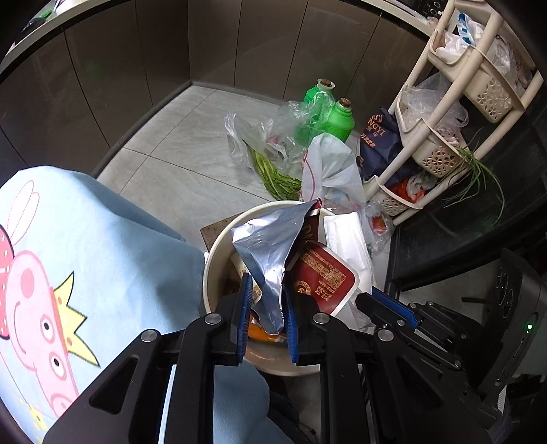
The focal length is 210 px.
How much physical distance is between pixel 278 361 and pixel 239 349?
0.176 metres

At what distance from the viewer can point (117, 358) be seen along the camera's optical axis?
49mm

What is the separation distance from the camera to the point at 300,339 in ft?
0.226

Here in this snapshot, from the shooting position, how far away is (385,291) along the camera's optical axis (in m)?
0.709

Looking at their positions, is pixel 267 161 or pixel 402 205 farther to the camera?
pixel 267 161

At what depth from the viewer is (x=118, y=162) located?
2.512 ft

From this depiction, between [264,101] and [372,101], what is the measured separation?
601 millimetres

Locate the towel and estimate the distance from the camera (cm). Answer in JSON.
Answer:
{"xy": [349, 239], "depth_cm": 18.4}

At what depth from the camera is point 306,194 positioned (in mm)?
685

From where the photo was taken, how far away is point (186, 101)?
98.2cm

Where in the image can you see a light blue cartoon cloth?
[85,256]

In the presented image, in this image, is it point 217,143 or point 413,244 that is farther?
point 217,143

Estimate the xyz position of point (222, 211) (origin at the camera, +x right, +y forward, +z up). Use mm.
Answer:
(-167, 754, 65)

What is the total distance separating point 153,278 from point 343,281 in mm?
122

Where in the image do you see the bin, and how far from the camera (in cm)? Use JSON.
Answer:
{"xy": [214, 260], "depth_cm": 21.4}

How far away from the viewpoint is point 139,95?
72.0 cm

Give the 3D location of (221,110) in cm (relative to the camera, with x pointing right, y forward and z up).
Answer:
(-25.5, 97.6, 64.2)

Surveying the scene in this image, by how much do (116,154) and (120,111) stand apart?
0.216 m

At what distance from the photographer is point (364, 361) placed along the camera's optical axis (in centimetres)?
6.3

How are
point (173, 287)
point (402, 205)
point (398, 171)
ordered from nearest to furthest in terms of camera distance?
1. point (173, 287)
2. point (398, 171)
3. point (402, 205)
